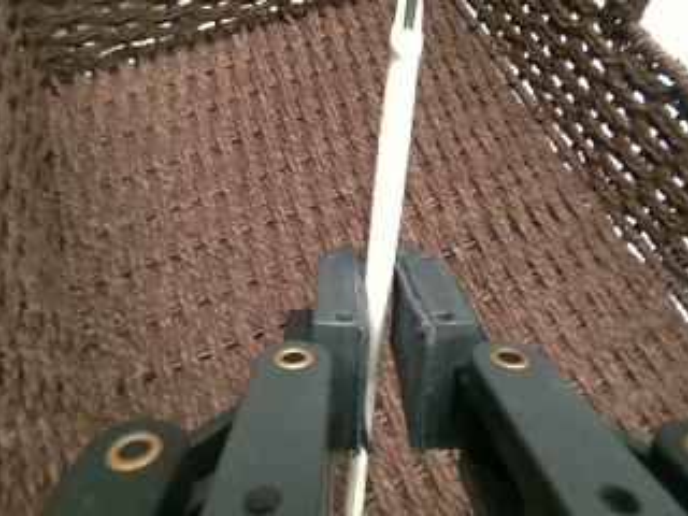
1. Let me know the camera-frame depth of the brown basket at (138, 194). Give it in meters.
Close to 0.225 m.
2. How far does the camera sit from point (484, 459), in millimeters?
70 mm from the camera.
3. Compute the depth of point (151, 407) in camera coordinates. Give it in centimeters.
Somewhere near 18.5 cm.
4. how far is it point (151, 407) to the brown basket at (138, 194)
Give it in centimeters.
approx 10.2 cm
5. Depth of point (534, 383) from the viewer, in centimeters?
6.6 cm from the camera.
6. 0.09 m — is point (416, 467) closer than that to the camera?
No.
